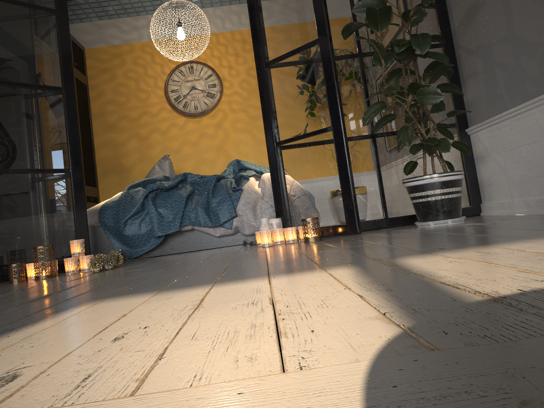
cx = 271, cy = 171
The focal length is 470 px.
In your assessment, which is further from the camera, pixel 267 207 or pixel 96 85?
pixel 96 85

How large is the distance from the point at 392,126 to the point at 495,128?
651mm

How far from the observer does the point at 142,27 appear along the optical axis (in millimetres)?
6027

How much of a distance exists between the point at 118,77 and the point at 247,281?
5.23 meters

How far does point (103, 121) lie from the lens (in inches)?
232

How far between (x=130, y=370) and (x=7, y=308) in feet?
3.43

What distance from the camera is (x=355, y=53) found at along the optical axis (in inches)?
130

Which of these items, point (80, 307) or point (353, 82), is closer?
point (80, 307)

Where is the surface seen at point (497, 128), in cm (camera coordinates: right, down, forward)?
(138, -26, 287)

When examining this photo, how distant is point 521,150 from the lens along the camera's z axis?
8.68 ft

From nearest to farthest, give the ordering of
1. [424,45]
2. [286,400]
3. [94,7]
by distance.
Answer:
[286,400] < [424,45] < [94,7]

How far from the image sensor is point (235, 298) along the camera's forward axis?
1.03m

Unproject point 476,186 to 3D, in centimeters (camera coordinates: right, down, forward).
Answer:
(139, 10, 321)

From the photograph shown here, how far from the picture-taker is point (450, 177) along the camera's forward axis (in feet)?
8.70

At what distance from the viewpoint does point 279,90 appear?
3145 millimetres

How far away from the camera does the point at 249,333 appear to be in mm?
682

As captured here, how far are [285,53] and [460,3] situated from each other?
1220mm

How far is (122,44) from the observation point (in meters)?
6.00

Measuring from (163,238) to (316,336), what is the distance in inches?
119

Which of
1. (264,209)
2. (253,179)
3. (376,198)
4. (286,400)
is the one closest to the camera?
(286,400)

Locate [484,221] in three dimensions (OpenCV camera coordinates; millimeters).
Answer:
(1121, 264, 2482)

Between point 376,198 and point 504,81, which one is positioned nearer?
point 504,81

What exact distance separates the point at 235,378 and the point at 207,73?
5.70 metres
